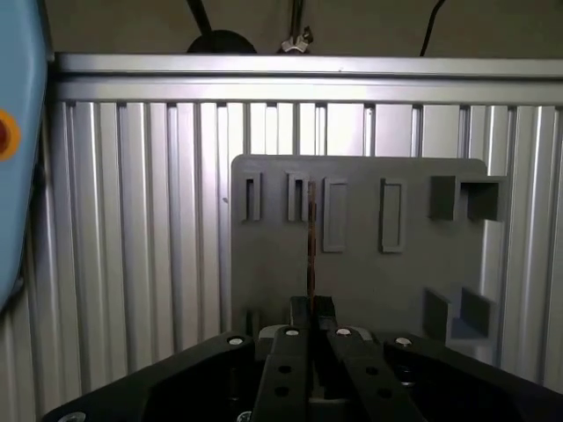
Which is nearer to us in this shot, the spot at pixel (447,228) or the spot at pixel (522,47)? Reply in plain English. The spot at pixel (447,228), I think.
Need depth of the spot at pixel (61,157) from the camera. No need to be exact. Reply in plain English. That's 276 mm.
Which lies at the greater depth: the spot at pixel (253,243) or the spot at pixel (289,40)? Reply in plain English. The spot at pixel (289,40) is the more distant one.
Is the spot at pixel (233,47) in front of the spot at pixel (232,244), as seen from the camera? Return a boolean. False
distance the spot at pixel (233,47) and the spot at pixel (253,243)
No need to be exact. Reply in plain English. approx 890 mm
